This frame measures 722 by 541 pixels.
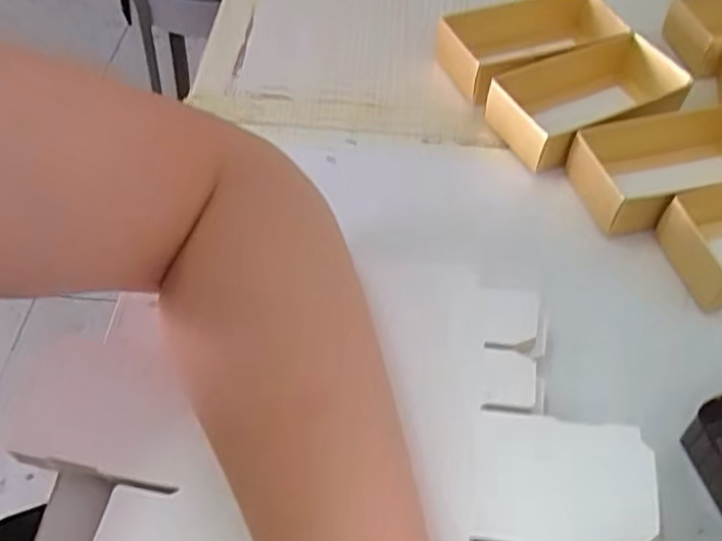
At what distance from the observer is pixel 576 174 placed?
37.5cm

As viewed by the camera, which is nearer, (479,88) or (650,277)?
(650,277)

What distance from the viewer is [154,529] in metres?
0.26

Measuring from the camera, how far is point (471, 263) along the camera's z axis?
0.32 metres

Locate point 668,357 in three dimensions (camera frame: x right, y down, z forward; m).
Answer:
(0.152, 0.043, 0.325)

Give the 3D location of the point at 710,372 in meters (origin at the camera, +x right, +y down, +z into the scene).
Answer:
(0.173, 0.050, 0.325)

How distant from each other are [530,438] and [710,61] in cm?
31.1

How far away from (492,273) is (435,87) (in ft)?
0.59

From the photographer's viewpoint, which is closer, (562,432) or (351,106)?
(562,432)

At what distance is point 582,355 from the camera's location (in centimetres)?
31.9

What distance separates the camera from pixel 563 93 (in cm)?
43.2

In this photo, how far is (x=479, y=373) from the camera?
0.29 m

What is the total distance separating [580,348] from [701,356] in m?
0.06

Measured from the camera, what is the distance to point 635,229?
14.17 inches

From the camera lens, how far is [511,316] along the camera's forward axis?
30.4 cm

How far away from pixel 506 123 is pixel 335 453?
0.24m

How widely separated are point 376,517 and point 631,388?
6.45 inches

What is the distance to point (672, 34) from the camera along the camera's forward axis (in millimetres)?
499

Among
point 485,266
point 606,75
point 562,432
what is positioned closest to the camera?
point 562,432

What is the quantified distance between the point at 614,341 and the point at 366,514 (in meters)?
0.16

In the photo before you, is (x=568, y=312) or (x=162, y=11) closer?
(x=568, y=312)

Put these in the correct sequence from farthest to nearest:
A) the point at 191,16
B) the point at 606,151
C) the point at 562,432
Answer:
the point at 191,16 > the point at 606,151 > the point at 562,432

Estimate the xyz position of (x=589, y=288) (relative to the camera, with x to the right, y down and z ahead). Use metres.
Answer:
(0.114, 0.009, 0.329)
